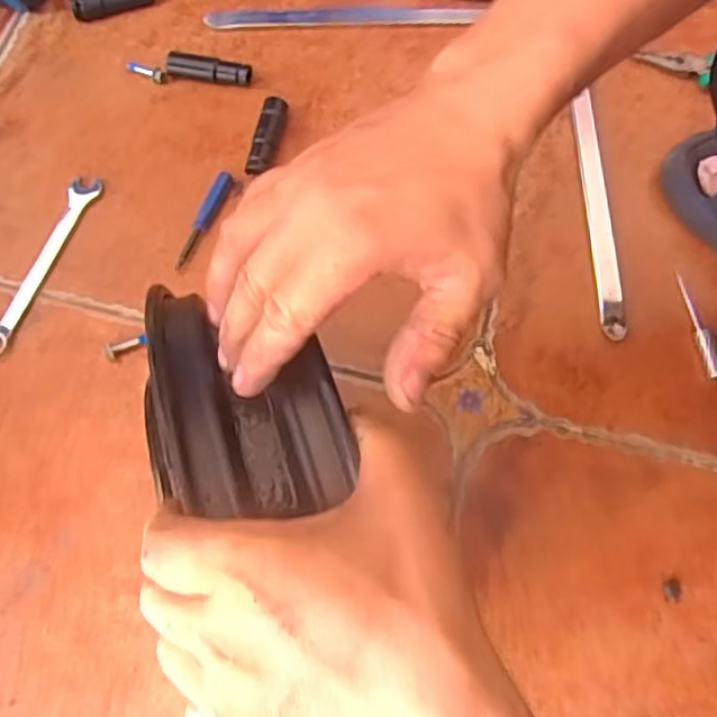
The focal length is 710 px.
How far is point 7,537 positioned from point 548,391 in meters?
0.42

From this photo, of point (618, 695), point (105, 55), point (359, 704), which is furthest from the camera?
point (105, 55)

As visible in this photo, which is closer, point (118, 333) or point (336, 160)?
point (336, 160)

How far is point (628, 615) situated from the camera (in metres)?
0.52

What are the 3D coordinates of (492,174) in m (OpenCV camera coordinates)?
(0.050, -0.069, 0.259)

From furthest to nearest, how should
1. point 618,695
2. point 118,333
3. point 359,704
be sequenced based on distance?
point 118,333
point 618,695
point 359,704

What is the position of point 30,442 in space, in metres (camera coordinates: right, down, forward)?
(-0.246, 0.061, 0.534)

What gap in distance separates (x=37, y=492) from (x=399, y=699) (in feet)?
1.29

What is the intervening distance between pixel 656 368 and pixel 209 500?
1.393ft

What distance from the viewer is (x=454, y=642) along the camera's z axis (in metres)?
0.23

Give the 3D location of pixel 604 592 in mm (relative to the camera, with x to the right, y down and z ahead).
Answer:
(172, 162, 524)

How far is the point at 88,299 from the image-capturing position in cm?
56.7

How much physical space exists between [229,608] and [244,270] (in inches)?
4.86

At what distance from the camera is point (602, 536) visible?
0.53 m

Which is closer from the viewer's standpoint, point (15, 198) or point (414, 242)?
point (414, 242)

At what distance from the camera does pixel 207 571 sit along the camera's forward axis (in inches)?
9.15

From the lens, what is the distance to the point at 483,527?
52.8 centimetres

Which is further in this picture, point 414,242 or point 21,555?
point 21,555

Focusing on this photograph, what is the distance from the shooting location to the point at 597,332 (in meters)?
0.58

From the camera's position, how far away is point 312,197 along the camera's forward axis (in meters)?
0.26

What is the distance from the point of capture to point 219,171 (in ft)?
1.99

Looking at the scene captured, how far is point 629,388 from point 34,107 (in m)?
0.57

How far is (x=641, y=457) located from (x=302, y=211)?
39.1 centimetres
